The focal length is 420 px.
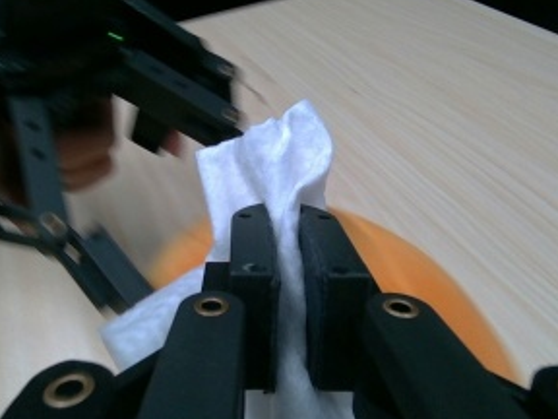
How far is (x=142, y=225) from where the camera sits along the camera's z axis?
275 millimetres

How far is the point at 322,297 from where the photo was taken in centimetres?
7.5

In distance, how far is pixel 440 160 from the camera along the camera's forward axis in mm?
330

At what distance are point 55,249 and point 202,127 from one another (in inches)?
2.86

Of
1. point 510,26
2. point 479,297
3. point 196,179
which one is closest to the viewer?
point 479,297

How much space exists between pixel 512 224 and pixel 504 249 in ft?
0.08

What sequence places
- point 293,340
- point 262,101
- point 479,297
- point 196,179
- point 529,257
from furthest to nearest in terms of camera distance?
point 262,101, point 196,179, point 529,257, point 479,297, point 293,340

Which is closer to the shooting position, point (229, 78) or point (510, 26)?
point (229, 78)

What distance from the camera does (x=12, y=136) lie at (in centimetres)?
14.7

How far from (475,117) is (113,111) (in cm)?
30.2

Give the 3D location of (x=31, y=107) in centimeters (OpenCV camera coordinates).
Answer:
(-8.1, -3.3, 13.0)

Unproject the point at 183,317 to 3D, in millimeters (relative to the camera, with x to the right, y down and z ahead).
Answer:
(-15, 17, 65)

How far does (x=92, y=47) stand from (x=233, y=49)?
1.060 ft

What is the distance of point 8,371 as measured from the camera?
20.2cm

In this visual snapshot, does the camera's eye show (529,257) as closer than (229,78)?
No

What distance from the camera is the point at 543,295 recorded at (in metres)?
0.25

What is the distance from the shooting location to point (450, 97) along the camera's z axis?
389mm

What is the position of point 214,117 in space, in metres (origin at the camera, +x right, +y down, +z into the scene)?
(-0.025, -0.035, 0.157)

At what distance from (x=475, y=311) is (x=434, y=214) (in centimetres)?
7.4

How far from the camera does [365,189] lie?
0.30m

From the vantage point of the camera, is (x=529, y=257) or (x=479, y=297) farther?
(x=529, y=257)

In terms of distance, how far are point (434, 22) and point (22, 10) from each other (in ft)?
1.58

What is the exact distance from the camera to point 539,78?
0.41 metres
